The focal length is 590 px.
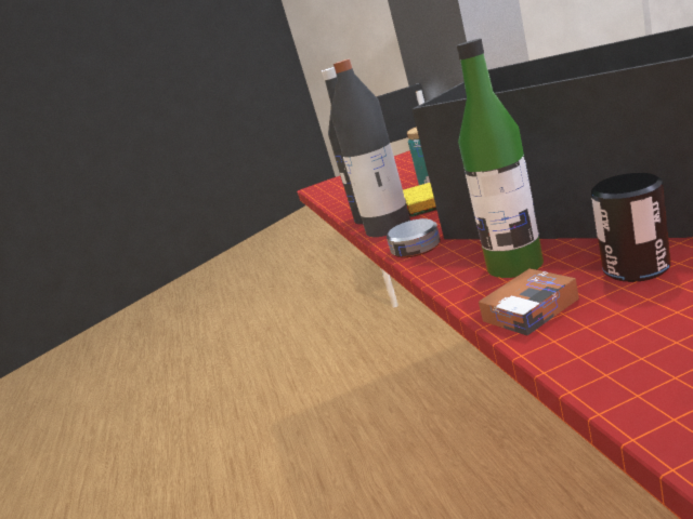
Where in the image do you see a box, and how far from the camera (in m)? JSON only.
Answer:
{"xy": [528, 301], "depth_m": 0.654}

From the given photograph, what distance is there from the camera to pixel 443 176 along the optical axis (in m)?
0.920

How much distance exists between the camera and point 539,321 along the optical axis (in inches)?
25.57

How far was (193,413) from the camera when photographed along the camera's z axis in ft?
7.449

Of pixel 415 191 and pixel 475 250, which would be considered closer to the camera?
pixel 475 250

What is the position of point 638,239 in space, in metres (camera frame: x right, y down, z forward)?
(0.325, -0.022, 0.656)

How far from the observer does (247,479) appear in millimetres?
1817

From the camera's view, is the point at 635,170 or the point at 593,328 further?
the point at 635,170

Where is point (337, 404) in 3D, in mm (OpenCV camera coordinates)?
(-32, 506, 2045)

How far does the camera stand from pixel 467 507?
147.3cm

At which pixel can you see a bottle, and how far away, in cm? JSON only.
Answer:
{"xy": [496, 173], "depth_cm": 72.8}

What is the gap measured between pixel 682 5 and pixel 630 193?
1984 millimetres

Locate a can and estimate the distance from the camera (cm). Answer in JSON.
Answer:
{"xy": [413, 238], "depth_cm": 92.9}

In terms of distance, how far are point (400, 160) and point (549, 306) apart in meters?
1.002

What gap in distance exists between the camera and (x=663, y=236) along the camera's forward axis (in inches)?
26.01

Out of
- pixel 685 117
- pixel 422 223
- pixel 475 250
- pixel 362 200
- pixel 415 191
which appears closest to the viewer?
pixel 685 117

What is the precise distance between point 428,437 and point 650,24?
5.537ft

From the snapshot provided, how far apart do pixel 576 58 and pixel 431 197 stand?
0.338 meters

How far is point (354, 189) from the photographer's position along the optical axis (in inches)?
42.05

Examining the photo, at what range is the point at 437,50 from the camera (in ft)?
7.903
